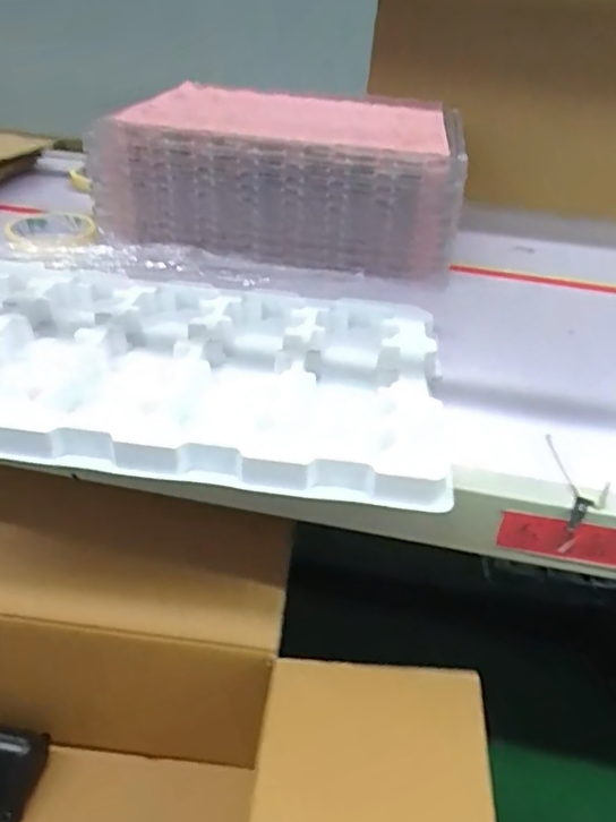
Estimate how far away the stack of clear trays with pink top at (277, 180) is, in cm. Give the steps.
Opposite edges: (86, 159), (463, 197)
True size ≈ 40.6 cm
Size in the image = √((463 - 86)² + (197 - 159)²) = 379 px
Focal length ≈ 640 px
Distance = focal length · true size / size in the image = 640 · 40.6 / 379 = 68.6 cm
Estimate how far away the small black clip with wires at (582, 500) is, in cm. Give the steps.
Opposite edges: (549, 434), (564, 552)
True size ≈ 7.6 cm
Size in the image = √((564 - 549)² + (552 - 434)²) = 119 px
Distance = focal length · true size / size in the image = 640 · 7.6 / 119 = 40.9 cm
